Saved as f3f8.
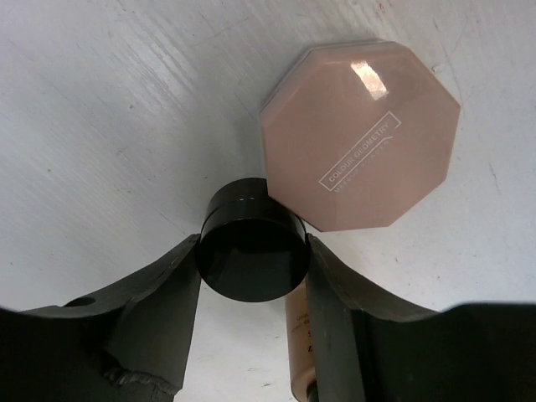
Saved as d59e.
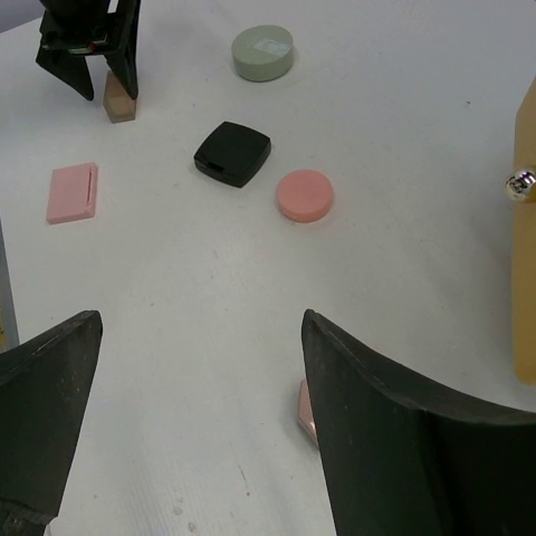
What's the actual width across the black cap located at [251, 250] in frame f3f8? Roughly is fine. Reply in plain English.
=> I'd put it at 5 centimeters.
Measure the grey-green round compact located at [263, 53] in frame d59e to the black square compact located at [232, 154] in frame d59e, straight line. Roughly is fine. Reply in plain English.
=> Around 15 centimeters, point to point.
